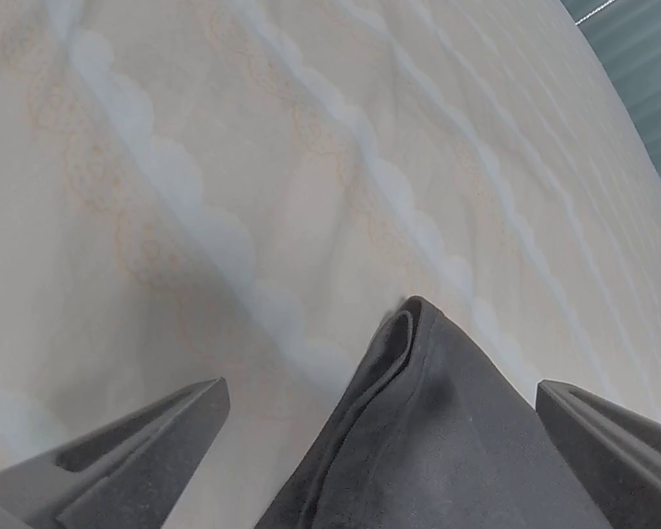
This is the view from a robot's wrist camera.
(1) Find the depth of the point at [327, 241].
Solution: 4.9 in.
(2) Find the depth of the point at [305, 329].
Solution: 4.5 in.
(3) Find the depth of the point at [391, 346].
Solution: 5.1 in.
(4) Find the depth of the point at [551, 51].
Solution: 15.3 in.
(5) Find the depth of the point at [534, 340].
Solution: 7.1 in.
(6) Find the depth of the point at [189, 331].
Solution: 3.8 in.
